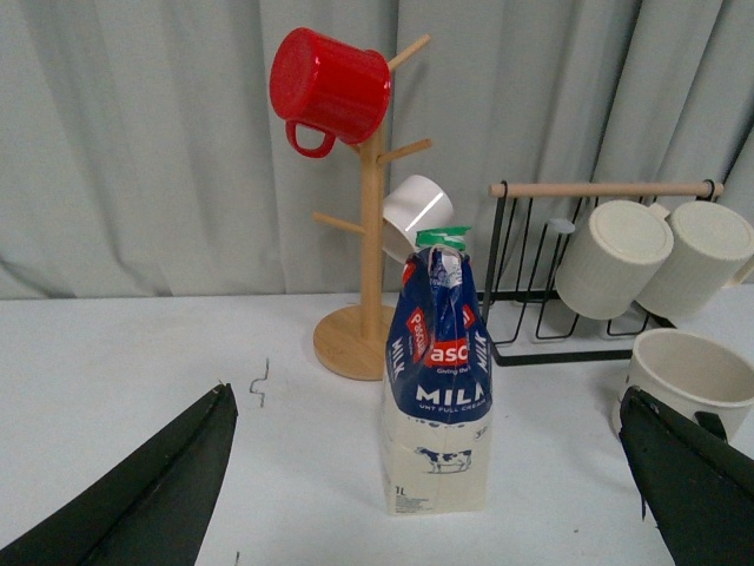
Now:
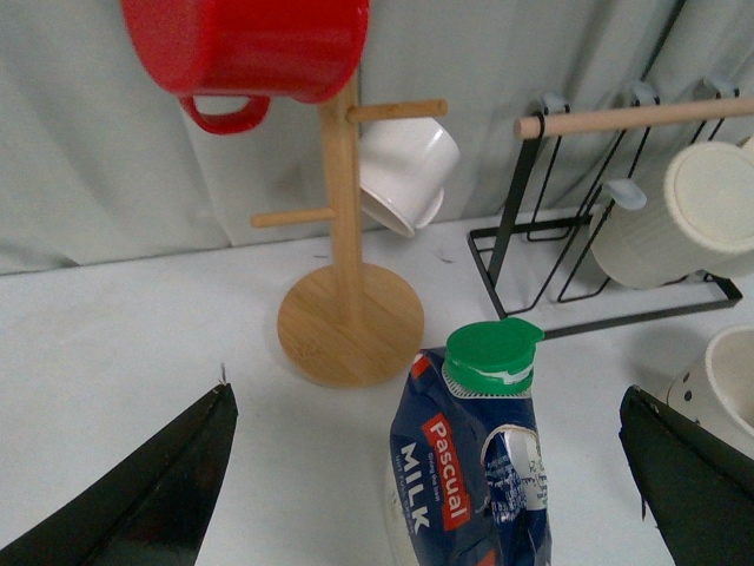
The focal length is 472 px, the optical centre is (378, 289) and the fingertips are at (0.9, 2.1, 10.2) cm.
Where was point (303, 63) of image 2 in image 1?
[354, 114]
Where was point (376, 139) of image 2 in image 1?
[398, 193]
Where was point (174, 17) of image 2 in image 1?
[296, 80]
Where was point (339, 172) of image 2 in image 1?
[370, 198]
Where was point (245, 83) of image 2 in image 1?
[323, 121]
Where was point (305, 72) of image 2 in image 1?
[355, 119]
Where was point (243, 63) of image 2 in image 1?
[323, 108]
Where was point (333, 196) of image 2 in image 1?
[365, 217]
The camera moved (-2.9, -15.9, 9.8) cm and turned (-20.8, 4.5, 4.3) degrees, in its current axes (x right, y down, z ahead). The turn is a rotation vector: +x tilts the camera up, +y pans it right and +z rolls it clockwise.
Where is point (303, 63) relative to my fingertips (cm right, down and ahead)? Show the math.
In image 1: (354, 114)
Lens distortion: small
Corrected for the turn = (354, 114) rotated by (20.8, -4.5, -4.3) degrees = (282, -122)
Parallax in y = -122 - 63 = -185 px
Pixels from centre = -122 - 289 = -411 px
Depth = (focal length · move down - pixels from centre · move ahead) / parallax = (472 · (-15.9) - (-411) · 9.8) / (-185) = (-7504.8 - (-4027.8)) / (-185) = -3477 / (-185) = 18.8 cm
Right of the camera = (x - centre x) · depth / focal length = (303 - 378) · 18.8 / 472 = -3.0 cm
Down from the camera = (y - centre y) · depth / focal length = (63 - 289) · 18.8 / 472 = -9.0 cm
Offset = (right, down, depth) - fingertips = (-3.0, -9.0, 18.8) - (0.9, 2.1, 10.2) = (-3.9, -11.1, 8.6) cm
Would closing now pinch that exact spot? no
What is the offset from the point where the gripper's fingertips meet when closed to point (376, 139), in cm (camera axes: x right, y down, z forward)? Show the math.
In image 1: (398, 193)
Lens distortion: small
Corrected for the turn = (398, 193) rotated by (20.8, -4.5, -4.3) degrees = (345, -9)
Parallax in y = -9 - 139 = -148 px
Pixels from centre = -9 - 289 = -298 px
Depth = (focal length · move down - pixels from centre · move ahead) / parallax = (472 · (-15.9) - (-298) · 9.8) / (-148) = (-7504.8 - (-2920.4)) / (-148) = -4584.4 / (-148) = 31.0 cm
Right of the camera = (x - centre x) · depth / focal length = (376 - 378) · 31.0 / 472 = -0.1 cm
Down from the camera = (y - centre y) · depth / focal length = (139 - 289) · 31.0 / 472 = -9.9 cm
Offset = (right, down, depth) - fingertips = (-0.1, -9.9, 31.0) - (0.9, 2.1, 10.2) = (-1.0, -12.0, 20.8) cm
Would closing now pinch that exact spot? no
